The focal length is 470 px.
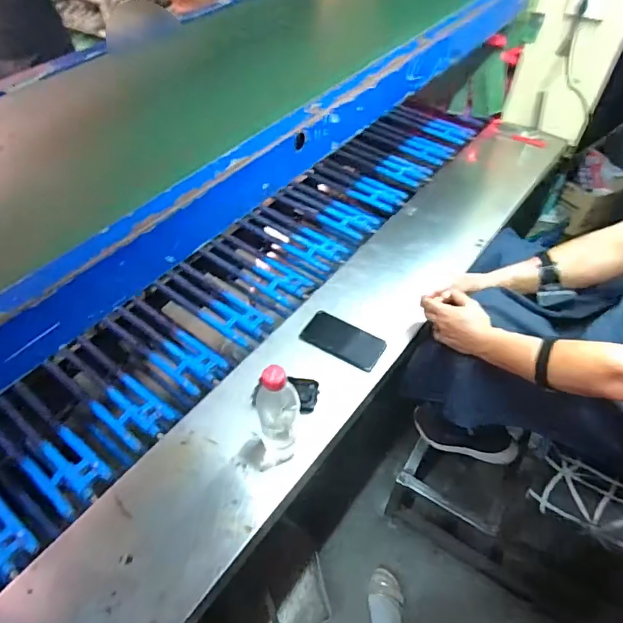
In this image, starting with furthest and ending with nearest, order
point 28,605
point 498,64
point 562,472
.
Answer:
point 498,64 → point 562,472 → point 28,605

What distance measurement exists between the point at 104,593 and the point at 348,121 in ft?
2.533

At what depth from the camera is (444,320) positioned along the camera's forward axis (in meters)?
0.831

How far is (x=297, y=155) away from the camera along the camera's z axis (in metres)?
0.687

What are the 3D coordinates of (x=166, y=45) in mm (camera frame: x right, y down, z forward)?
(-359, -655, 1152)

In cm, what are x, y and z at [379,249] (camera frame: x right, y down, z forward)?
(16.5, -15.0, 112.5)

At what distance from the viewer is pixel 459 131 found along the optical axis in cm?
147.1

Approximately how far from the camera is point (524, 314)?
833 mm

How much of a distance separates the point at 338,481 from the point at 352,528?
135 mm

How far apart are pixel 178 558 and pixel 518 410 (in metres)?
0.602

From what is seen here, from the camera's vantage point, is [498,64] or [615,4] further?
[498,64]

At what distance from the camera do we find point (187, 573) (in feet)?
2.103

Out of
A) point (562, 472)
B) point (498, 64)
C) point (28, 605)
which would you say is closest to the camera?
point (28, 605)

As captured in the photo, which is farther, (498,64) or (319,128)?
(498,64)

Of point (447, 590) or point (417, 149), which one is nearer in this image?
point (447, 590)

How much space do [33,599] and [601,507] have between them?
0.883 metres

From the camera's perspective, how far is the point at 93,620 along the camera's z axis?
0.613m

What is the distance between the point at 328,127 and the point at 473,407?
554 millimetres

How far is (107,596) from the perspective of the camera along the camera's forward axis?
63.2 cm

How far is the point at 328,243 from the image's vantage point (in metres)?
1.153

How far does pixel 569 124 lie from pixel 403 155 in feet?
1.533

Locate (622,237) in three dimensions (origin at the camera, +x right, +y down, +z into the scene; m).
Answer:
(0.543, -0.128, 0.815)

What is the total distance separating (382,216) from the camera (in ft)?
3.934
